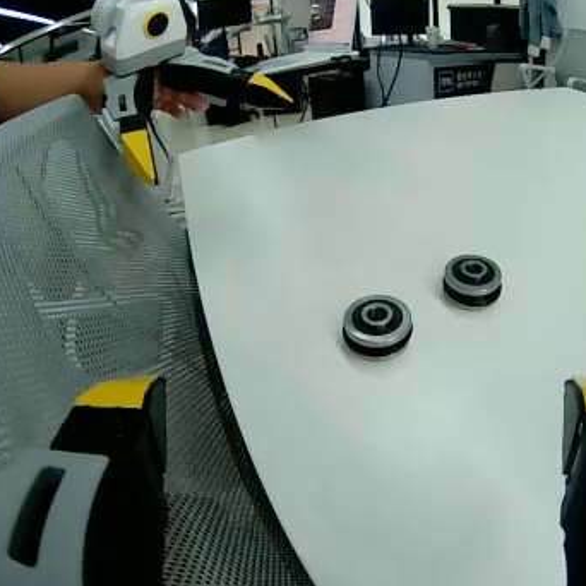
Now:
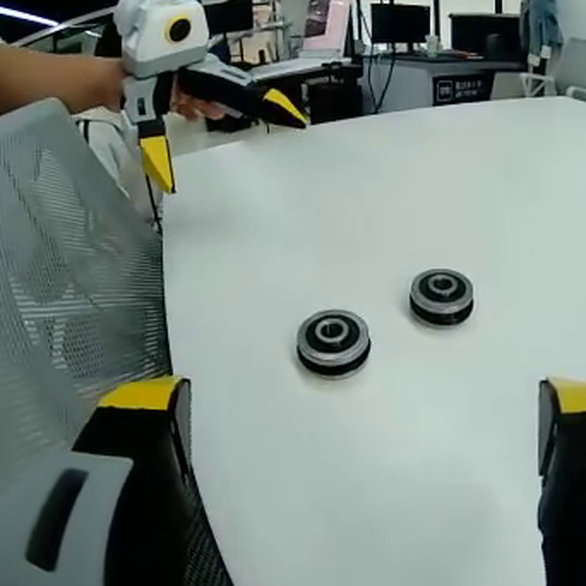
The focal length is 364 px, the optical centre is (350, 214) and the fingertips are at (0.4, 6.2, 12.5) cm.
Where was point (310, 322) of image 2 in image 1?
[356, 307]
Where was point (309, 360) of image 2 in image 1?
[355, 342]
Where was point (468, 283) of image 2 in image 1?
[496, 268]
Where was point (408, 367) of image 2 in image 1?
[443, 348]
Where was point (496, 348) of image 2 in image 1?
[524, 329]
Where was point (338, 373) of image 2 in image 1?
[382, 355]
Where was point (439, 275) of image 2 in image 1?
[470, 260]
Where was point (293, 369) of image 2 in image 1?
[339, 352]
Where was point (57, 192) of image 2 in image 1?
[67, 192]
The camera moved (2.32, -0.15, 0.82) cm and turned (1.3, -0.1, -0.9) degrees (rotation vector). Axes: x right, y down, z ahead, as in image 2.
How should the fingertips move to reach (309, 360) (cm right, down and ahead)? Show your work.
In image 1: (355, 342)
Lens distortion: small
Without the rotation = (355, 342) rotated by (-1.3, 0.1, 0.9) degrees = (354, 351)
Parallax in x = 354 - 309 = 45 px
Pixels from centre = 354 - 350 = 4 px
Depth = (focal length · move right - pixels from centre · move ahead) / parallax = (364 · 2.32 - 4 · 0.82) / 45 = (844.48 - 3.28) / 45 = 841.2 / 45 = 18.7 cm
Right of the camera ≈ -2.3 cm
Down from the camera ≈ 8.0 cm
Offset = (right, down, depth) - fingertips = (-2.3, 8.0, 18.7) - (0.4, 6.2, 12.5) = (-2.7, 1.8, 6.2) cm
Would closing now pinch that exact spot? no
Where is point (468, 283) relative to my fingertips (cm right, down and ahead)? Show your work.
In image 1: (496, 268)
Lens distortion: too large to triangulate
Depth ≈ 23.2 cm
Right of the camera ≈ 7.9 cm
Down from the camera ≈ 4.6 cm
Offset = (right, down, depth) - fingertips = (7.9, 4.6, 23.2) - (0.4, 6.2, 12.5) = (7.5, -1.6, 10.7) cm
Would closing now pinch that exact spot? no
